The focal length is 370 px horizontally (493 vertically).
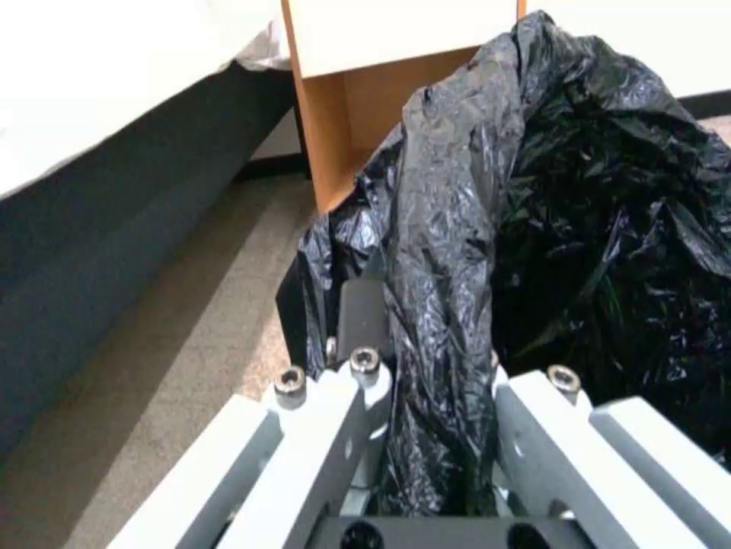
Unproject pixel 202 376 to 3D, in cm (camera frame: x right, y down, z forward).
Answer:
(-26.5, 12.7, 61.3)

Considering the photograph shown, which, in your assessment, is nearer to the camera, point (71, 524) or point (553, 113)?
point (553, 113)

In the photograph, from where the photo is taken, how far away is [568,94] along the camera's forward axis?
14.1cm

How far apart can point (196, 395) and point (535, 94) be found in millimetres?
590

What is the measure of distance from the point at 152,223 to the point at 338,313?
0.43 metres

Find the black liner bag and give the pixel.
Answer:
[534,228]

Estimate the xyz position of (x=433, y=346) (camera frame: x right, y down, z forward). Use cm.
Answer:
(1.7, 1.3, 9.2)

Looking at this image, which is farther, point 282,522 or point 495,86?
point 495,86

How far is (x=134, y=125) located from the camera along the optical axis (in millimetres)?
427

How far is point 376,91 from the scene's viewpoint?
0.97m

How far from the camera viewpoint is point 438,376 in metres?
0.09

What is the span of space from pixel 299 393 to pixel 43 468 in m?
0.65

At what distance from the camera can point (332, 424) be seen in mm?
78

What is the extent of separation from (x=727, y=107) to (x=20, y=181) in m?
1.34

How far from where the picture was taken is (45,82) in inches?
11.31

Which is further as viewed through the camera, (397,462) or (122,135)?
(122,135)

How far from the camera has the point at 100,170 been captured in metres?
0.39

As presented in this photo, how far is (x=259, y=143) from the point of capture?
2.486 feet
